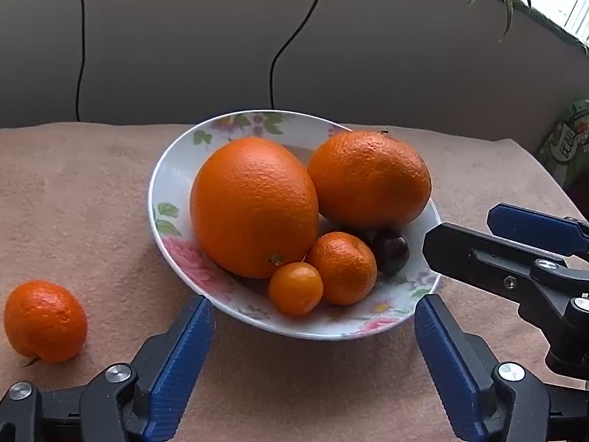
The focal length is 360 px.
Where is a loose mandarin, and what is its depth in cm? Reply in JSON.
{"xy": [45, 321], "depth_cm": 11.1}
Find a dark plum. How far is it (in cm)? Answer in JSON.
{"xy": [390, 251], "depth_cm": 19.2}
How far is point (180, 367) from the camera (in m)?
0.08
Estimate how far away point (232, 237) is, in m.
0.15
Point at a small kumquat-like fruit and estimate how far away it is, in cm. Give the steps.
Location: (295, 289)
Endpoints: (276, 308), (316, 268)
Span in pixels = sqrt((316 - 276)^2 + (308 - 268)^2) = 57 px
Real span ≈ 2.4 cm
Depth = focal length * real span / span in pixels = 360 * 2.4 / 57 = 15.2 cm
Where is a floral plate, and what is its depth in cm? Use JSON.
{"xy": [171, 191], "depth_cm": 19.1}
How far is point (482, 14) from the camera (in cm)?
44.4
